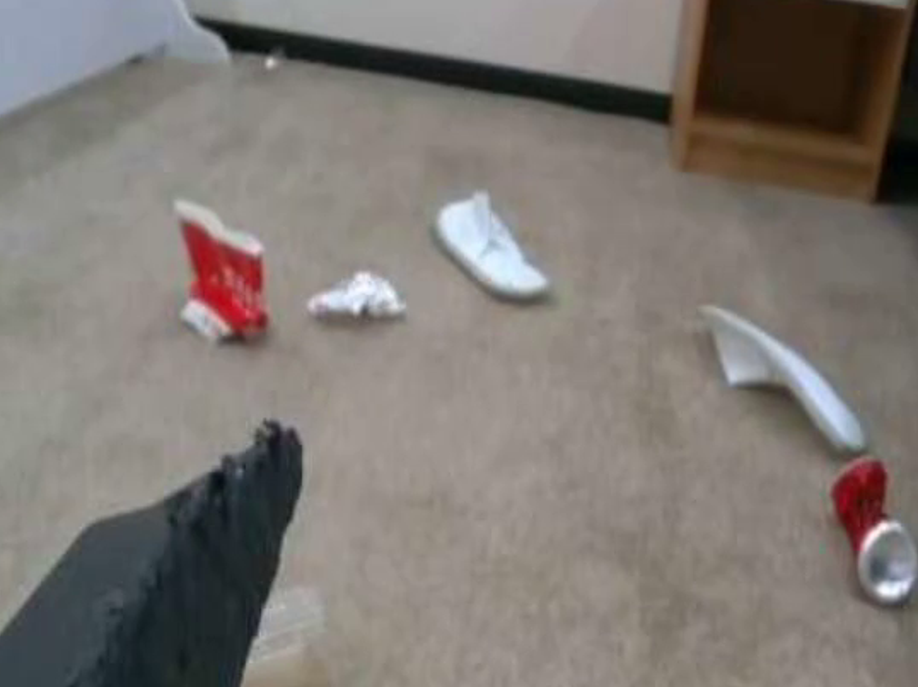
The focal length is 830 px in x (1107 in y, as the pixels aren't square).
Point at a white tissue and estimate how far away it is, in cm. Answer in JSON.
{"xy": [355, 295], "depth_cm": 97.0}
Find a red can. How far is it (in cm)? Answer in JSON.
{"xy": [874, 527], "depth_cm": 72.8}
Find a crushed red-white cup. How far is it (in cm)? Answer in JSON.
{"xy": [220, 273], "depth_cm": 89.5}
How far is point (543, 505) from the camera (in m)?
0.77
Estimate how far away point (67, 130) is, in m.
1.33
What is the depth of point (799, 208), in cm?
154.1
